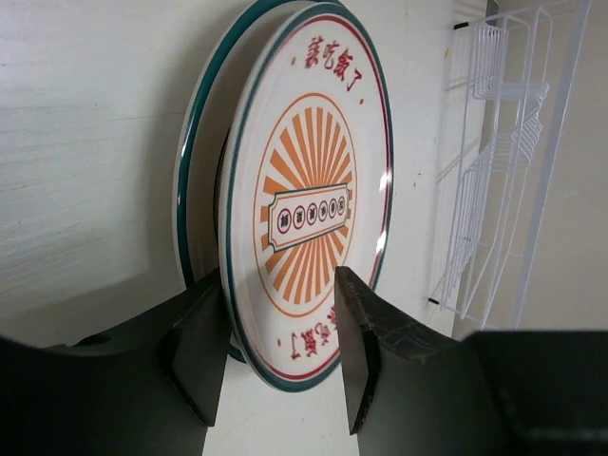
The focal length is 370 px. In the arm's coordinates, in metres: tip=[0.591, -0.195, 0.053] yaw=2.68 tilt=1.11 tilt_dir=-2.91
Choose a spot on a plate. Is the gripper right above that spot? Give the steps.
Plate: pixel (307, 184)
Going straight down, the gripper lands at: (260, 267)
Gap right in the image ≈ 0.040 m
Gap up in the image ≈ 0.029 m
Image right, in the arm's axes = (cos(yaw), sin(yaw)) = (cos(2.68), sin(2.68)) = (-0.895, 0.445)
Image up, in the arm's axes = (-sin(yaw), cos(yaw)) = (-0.445, -0.895)
Move = gap right × image right + gap up × image up = 0.040 × (-0.895, 0.445) + 0.029 × (-0.445, -0.895) = (-0.049, -0.008) m
Target = tip + move = (0.591, -0.195) + (-0.049, -0.008) = (0.542, -0.203) m
Length of the move = √((-0.049)² + (-0.008)²) = 0.050 m
Lined up (within 0.02 m)? 0.050 ≥ 0.02, so no
